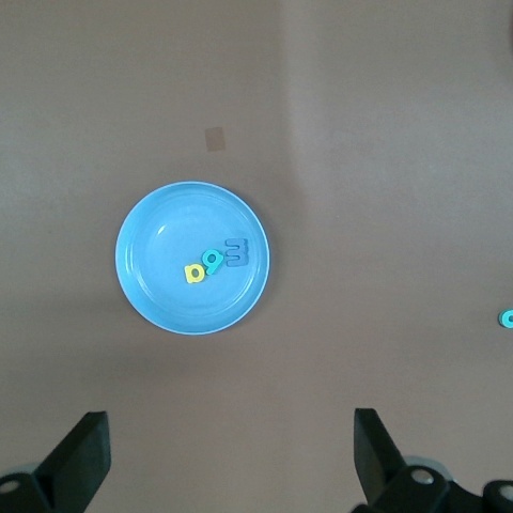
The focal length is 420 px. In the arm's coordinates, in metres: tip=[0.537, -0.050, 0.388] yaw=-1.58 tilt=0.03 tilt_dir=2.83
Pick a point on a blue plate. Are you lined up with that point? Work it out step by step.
Blue plate: at (184, 219)
Going straight down, the gripper lands at: (254, 274)
Offset right in the image: about -0.092 m
Offset up in the image: about 0.073 m
Image right, in the arm's axes = (cos(yaw), sin(yaw)) = (cos(-1.58), sin(-1.58)) = (-0.009, -1.000)
Image up, in the arm's axes = (-sin(yaw), cos(yaw)) = (1.000, -0.009)
Move = offset right * image right + offset up * image up = -0.092 * (-0.009, -1.000) + 0.073 * (1.000, -0.009) = (0.074, 0.091) m
Goal = tip + move = (0.537, -0.050) + (0.074, 0.091) = (0.611, 0.041) m
Distance to move = sqrt(0.074^2 + 0.091^2) = 0.117 m
Lined up (within 0.02 m)? 0.117 >= 0.02, so no
